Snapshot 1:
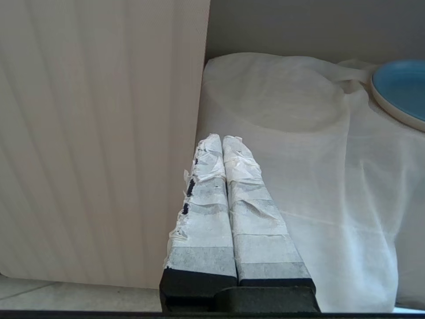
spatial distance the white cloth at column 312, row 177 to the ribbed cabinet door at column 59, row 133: 329 millimetres.
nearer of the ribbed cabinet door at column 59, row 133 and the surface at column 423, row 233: The ribbed cabinet door at column 59, row 133.
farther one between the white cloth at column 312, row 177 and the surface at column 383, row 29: The surface at column 383, row 29.
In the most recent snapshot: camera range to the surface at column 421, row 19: 597 millimetres.
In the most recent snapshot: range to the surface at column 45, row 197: 420 millimetres.
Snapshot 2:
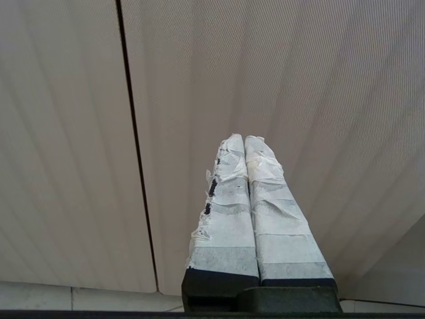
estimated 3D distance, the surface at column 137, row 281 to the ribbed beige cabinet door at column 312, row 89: 518 millimetres.
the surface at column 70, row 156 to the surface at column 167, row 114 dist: 141 millimetres.
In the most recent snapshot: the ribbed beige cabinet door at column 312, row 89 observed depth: 271 millimetres.
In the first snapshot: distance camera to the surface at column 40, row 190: 409 millimetres.
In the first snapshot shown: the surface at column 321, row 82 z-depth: 532 millimetres.
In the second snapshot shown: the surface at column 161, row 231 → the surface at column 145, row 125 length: 209 millimetres.
